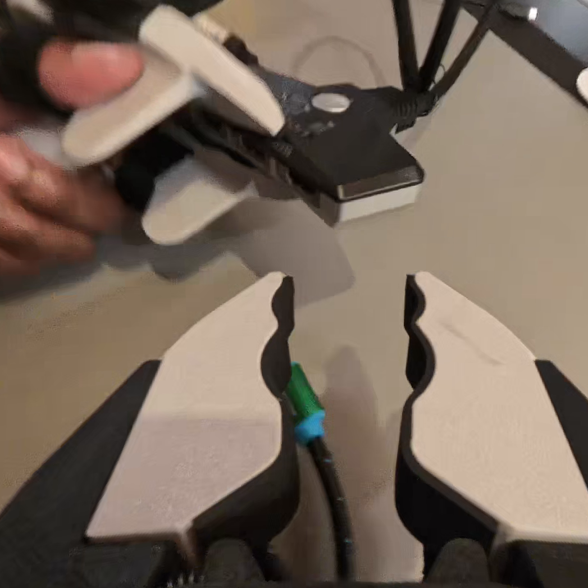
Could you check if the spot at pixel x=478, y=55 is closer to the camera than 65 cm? Yes
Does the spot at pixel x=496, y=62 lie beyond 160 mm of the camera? Yes
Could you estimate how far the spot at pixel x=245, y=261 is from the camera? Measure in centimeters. 24.3 cm
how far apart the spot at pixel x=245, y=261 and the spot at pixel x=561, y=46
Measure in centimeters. 34.5 cm
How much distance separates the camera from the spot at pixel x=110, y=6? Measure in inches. 6.6 in
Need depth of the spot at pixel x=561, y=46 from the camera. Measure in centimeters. 36.8 cm
